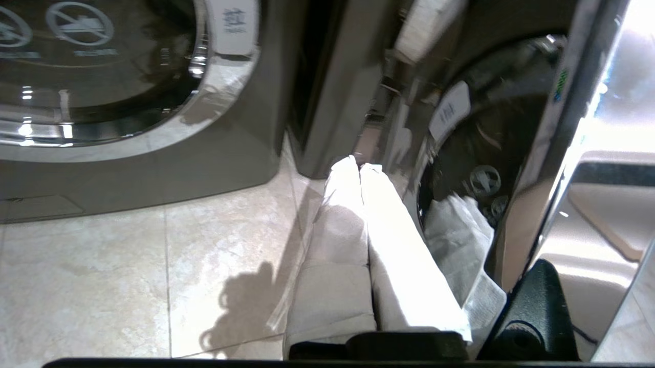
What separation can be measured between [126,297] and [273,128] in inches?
20.34

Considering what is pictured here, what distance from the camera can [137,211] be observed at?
820 mm

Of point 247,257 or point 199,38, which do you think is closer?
point 199,38

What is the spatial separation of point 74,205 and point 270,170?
0.43 meters

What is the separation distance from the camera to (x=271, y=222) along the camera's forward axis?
2.887 ft

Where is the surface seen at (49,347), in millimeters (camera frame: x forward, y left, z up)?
(683, 585, -329)

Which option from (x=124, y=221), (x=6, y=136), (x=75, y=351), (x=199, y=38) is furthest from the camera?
(x=124, y=221)

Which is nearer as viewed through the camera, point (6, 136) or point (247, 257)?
point (6, 136)

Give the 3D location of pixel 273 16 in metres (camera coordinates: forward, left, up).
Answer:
(0.393, 0.067, 0.207)

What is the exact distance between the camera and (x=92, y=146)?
1.629 feet

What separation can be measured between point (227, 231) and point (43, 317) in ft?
1.37

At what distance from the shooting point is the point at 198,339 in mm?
742

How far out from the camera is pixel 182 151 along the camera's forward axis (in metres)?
0.62

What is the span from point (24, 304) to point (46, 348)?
0.11 meters

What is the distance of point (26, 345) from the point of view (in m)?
0.68

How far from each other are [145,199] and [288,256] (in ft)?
1.21

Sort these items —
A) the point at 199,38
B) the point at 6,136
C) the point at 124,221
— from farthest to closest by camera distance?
the point at 124,221 > the point at 6,136 > the point at 199,38

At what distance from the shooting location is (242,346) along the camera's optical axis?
0.75 m

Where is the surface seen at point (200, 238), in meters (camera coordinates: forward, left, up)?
(0.828, 0.324, -0.122)

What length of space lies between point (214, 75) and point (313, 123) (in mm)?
291

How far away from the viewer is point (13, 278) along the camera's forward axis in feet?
2.35

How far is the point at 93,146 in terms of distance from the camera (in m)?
0.50
